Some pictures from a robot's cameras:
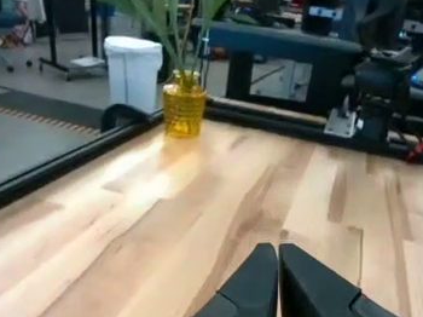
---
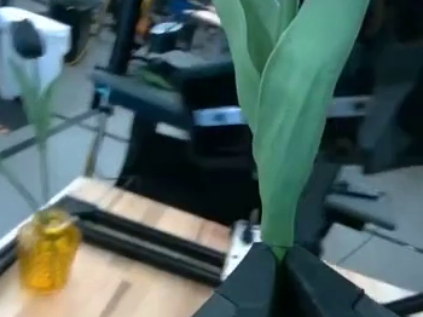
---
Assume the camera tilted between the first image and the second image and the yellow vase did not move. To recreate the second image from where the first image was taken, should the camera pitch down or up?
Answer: Up.
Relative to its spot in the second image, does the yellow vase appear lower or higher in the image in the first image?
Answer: Higher.
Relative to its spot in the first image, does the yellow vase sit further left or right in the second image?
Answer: Left.
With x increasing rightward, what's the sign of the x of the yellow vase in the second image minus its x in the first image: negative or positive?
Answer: Negative.
